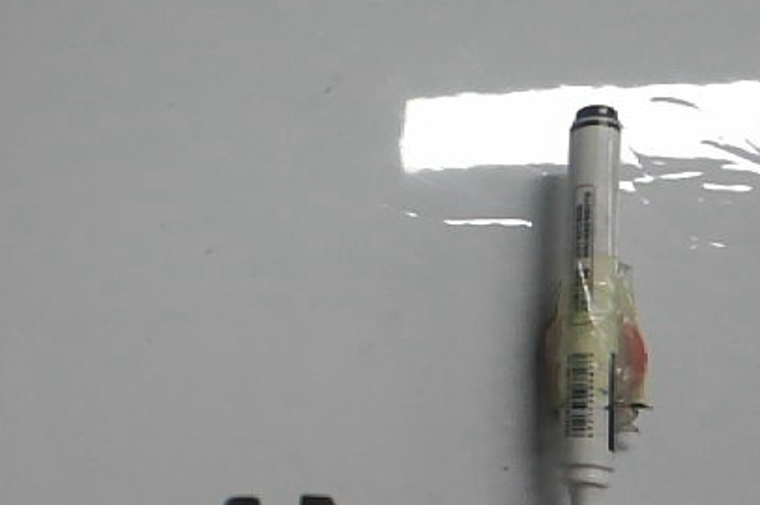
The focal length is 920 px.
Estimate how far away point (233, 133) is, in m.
0.30
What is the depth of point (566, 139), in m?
0.30
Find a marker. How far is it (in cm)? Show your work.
Position in the image: (588, 305)
Edge pixels: (566, 336), (618, 336)
Span in the image = 618 - 566 = 52 px
Real span ≈ 1.5 cm
Distance from the camera = focal length * real span / span in the image = 920 * 1.5 / 52 = 26.5 cm
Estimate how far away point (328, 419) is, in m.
0.28
